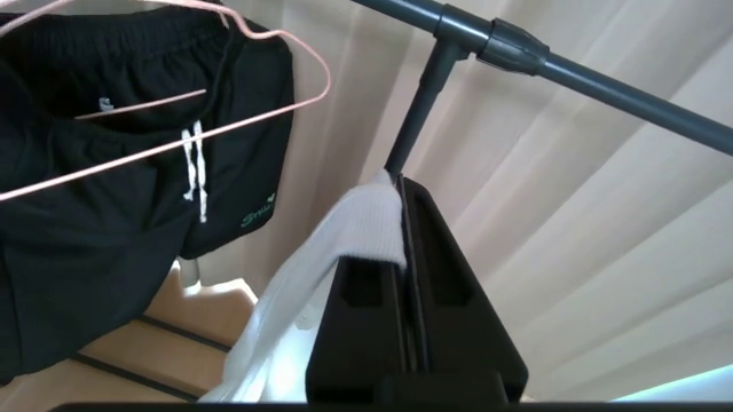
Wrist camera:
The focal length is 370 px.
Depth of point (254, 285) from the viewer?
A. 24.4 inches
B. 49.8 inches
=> B
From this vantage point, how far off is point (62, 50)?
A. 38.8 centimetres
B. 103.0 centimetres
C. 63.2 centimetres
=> A
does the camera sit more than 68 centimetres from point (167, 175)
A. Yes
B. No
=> B
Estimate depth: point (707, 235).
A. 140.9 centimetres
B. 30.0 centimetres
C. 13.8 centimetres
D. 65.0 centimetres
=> D
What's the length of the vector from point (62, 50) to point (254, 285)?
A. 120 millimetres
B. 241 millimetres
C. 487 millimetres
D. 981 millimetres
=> D
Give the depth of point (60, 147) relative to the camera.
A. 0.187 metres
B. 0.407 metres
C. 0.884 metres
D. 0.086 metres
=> B
